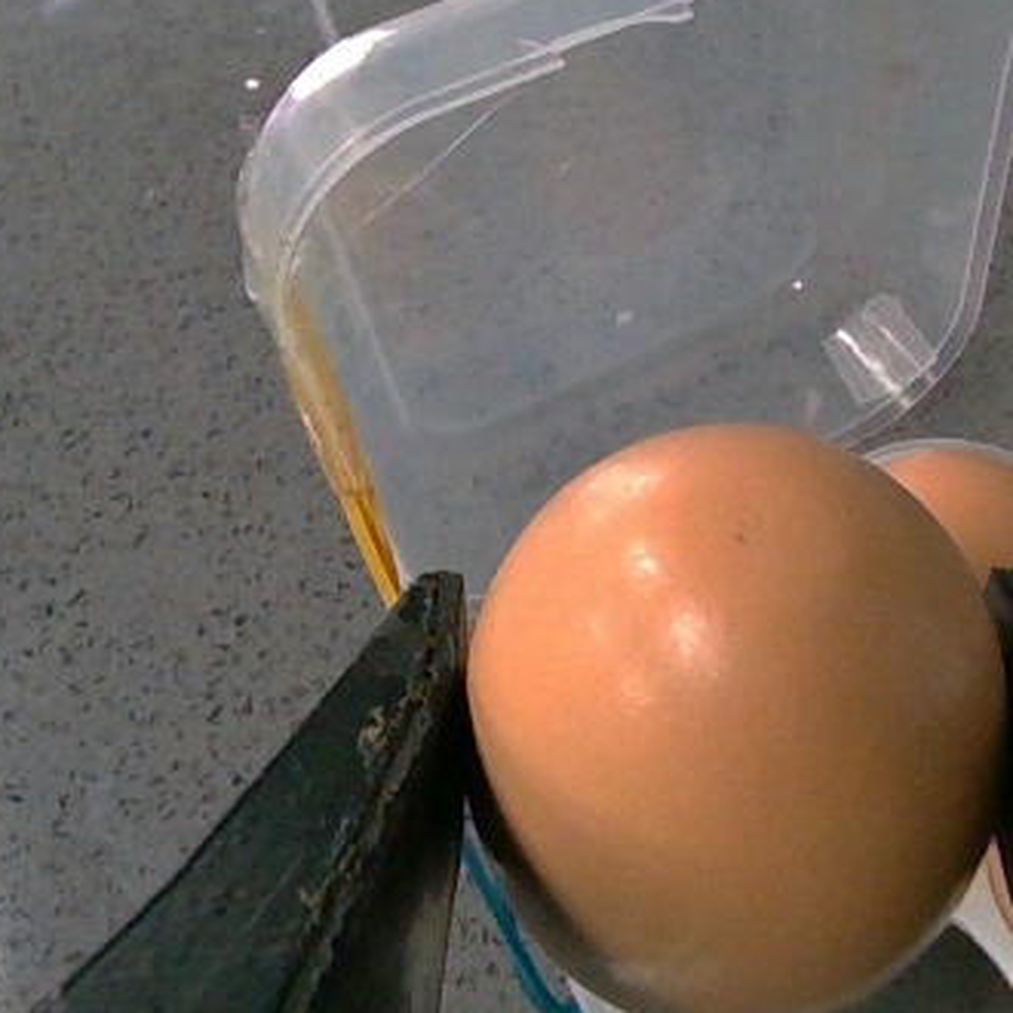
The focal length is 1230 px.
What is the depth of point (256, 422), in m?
0.29
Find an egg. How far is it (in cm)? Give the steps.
Pixel: (735, 673)
Edges: (477, 730), (1002, 730)
Size in pixels = 1002 − 477 = 525 px
Physical size ≈ 3.7 cm
Depth = focal length × physical size / size in pixels = 1230 × 3.7 / 525 = 8.7 cm
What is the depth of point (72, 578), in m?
0.26
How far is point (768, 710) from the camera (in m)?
0.08
